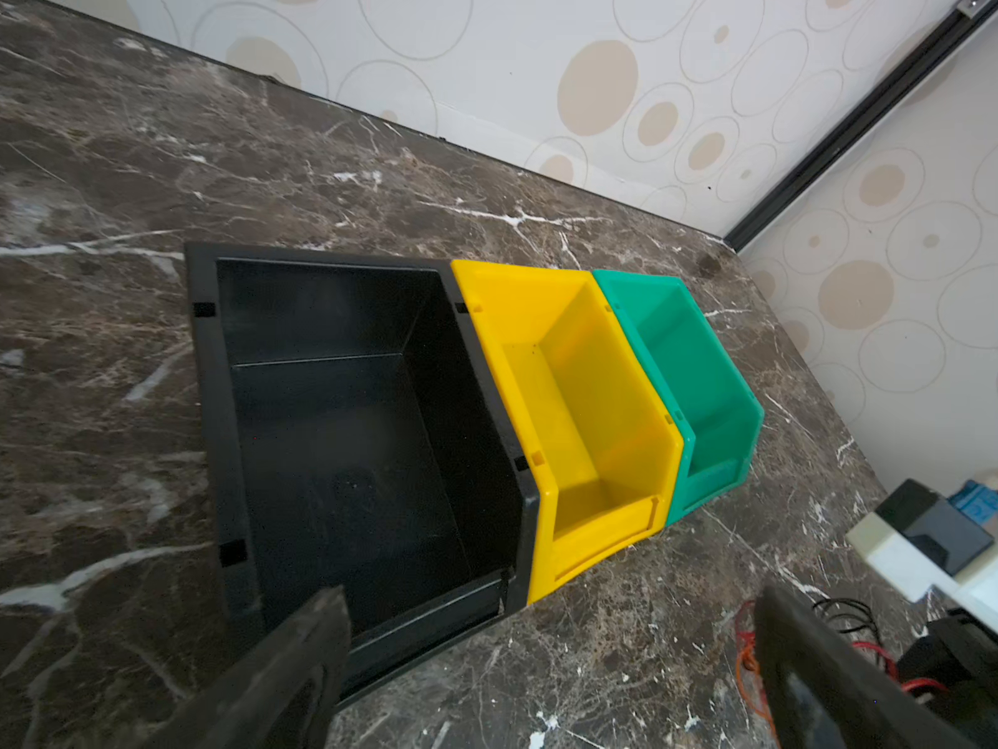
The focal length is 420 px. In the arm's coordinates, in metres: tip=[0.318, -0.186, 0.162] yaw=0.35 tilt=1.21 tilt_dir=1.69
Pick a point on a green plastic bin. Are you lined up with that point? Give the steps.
Green plastic bin: at (712, 404)
Spot straight below the gripper: (396, 674)
Gap right in the image ~ 0.233 m
Gap up in the image ~ 0.199 m
Image right, in the arm's axes = (cos(yaw), sin(yaw)) = (cos(0.35), sin(0.35)) = (0.939, 0.343)
Image up, in the arm's axes = (-sin(yaw), cos(yaw)) = (-0.343, 0.939)
Move = gap right * image right + gap up * image up = 0.233 * (0.939, 0.343) + 0.199 * (-0.343, 0.939) = (0.151, 0.267) m
Target = tip + move = (0.318, -0.186) + (0.151, 0.267) = (0.469, 0.081) m
Distance to move = sqrt(0.151**2 + 0.267**2) = 0.307 m
Lined up (within 0.02 m)? 0.307 >= 0.02, so no
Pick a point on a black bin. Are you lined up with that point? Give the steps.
Black bin: at (375, 490)
Spot straight below the gripper: (396, 674)
Gap right in the image ~ -0.022 m
Gap up in the image ~ 0.083 m
Image right, in the arm's axes = (cos(yaw), sin(yaw)) = (cos(0.35), sin(0.35)) = (0.939, 0.343)
Image up, in the arm's axes = (-sin(yaw), cos(yaw)) = (-0.343, 0.939)
Move = gap right * image right + gap up * image up = -0.022 * (0.939, 0.343) + 0.083 * (-0.343, 0.939) = (-0.049, 0.070) m
Target = tip + move = (0.318, -0.186) + (-0.049, 0.070) = (0.269, -0.116) m
Distance to move = sqrt((-0.049)**2 + 0.070**2) = 0.085 m
Lined up (within 0.02 m)? 0.085 >= 0.02, so no
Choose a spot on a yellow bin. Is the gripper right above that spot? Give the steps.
Yellow bin: at (599, 435)
Spot straight below the gripper: (396, 674)
Gap right in the image ~ 0.123 m
Gap up in the image ~ 0.149 m
Image right, in the arm's axes = (cos(yaw), sin(yaw)) = (cos(0.35), sin(0.35)) = (0.939, 0.343)
Image up, in the arm's axes = (-sin(yaw), cos(yaw)) = (-0.343, 0.939)
Move = gap right * image right + gap up * image up = 0.123 * (0.939, 0.343) + 0.149 * (-0.343, 0.939) = (0.064, 0.182) m
Target = tip + move = (0.318, -0.186) + (0.064, 0.182) = (0.382, -0.004) m
Distance to move = sqrt(0.064**2 + 0.182**2) = 0.193 m
Lined up (within 0.02 m)? 0.193 >= 0.02, so no
